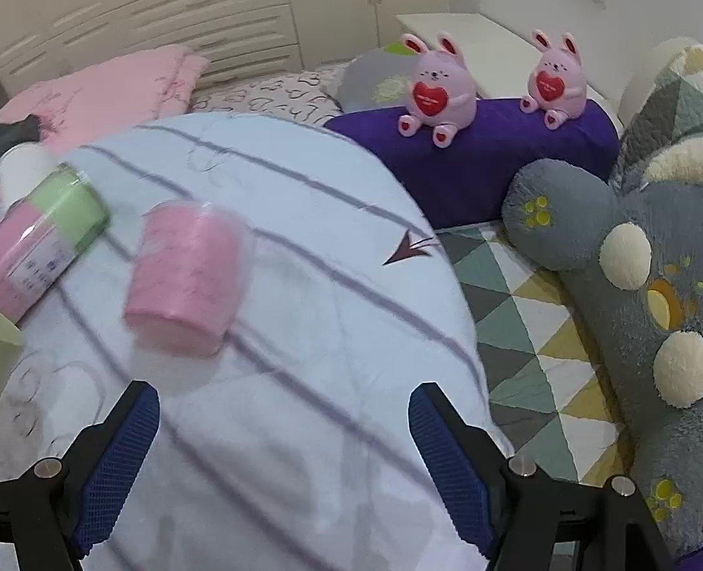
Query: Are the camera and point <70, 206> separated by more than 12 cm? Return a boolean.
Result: true
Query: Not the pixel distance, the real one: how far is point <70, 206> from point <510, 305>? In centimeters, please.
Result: 60.0
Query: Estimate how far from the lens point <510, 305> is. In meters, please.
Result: 0.604
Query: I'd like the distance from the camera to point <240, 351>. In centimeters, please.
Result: 20.8
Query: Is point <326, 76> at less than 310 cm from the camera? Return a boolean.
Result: true
